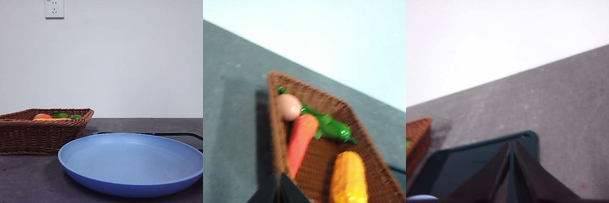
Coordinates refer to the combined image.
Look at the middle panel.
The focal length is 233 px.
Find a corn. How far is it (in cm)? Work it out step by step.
Pixel: (350, 182)
Endpoints: (330, 182), (366, 182)
Apparent size = 366 − 330 = 36 px
Physical size ≈ 4.7 cm
Depth = focal length × physical size / apparent size = 233 × 4.7 / 36 = 30.4 cm
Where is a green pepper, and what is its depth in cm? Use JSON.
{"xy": [331, 128], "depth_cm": 41.8}
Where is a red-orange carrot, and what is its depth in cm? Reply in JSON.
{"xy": [299, 143], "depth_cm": 33.4}
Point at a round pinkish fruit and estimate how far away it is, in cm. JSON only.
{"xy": [289, 107], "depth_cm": 39.9}
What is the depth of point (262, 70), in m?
0.582
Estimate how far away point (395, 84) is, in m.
0.855
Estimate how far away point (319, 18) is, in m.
0.689
